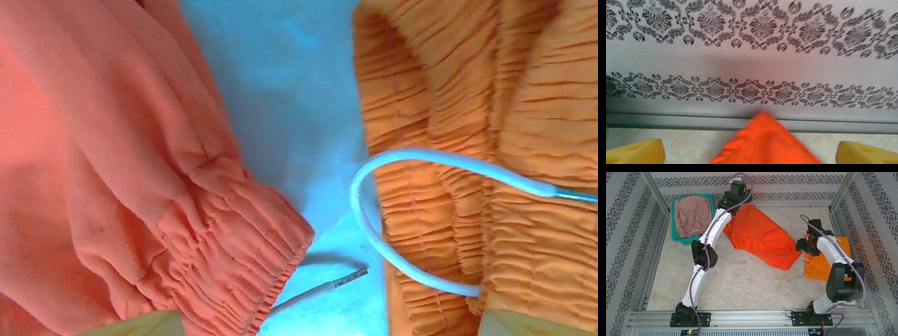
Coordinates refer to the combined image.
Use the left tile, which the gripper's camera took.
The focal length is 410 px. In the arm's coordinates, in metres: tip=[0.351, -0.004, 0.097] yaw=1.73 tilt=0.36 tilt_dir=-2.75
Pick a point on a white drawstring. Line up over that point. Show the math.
White drawstring: pixel (357, 200)
Going straight down, the gripper lands at: (347, 237)
Gap right in the picture: about 0.005 m
Gap up in the picture: about 0.018 m
Picture right, in the arm's axes = (cos(yaw), sin(yaw)) = (cos(1.73), sin(1.73)) = (-0.159, 0.987)
Picture up, in the arm's axes = (-sin(yaw), cos(yaw)) = (-0.987, -0.159)
Move = gap right * picture right + gap up * picture up = 0.005 * (-0.159, 0.987) + 0.018 * (-0.987, -0.159) = (-0.019, 0.002) m
New position = tip + move = (0.351, -0.004) + (-0.019, 0.002) = (0.332, -0.002) m
Length of the move = sqrt((-0.019)^2 + 0.002^2) = 0.019 m
Lined up to begin with (within 0.02 m)? 0.019 < 0.02, so yes
